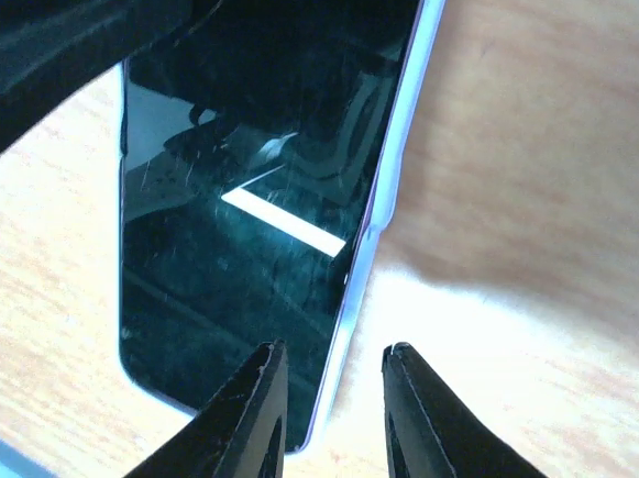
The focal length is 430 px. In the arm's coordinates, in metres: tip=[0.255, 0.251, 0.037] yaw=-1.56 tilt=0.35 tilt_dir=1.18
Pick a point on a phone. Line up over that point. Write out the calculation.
Phone: at (267, 114)
Going straight down, the gripper lands at: (365, 307)
Gap right in the image ~ -0.024 m
Gap up in the image ~ 0.051 m
Image right, in the arm's axes = (cos(yaw), sin(yaw)) = (cos(-1.56), sin(-1.56)) = (0.011, -1.000)
Image up, in the arm's axes = (-sin(yaw), cos(yaw)) = (1.000, 0.011)
Move = gap right * image right + gap up * image up = -0.024 * (0.011, -1.000) + 0.051 * (1.000, 0.011) = (0.051, 0.025) m
Goal = tip + move = (0.255, 0.251) + (0.051, 0.025) = (0.306, 0.276) m
Distance to move = sqrt(0.051**2 + 0.025**2) = 0.057 m
Already lined up (within 0.02 m)? 0.057 >= 0.02, so no
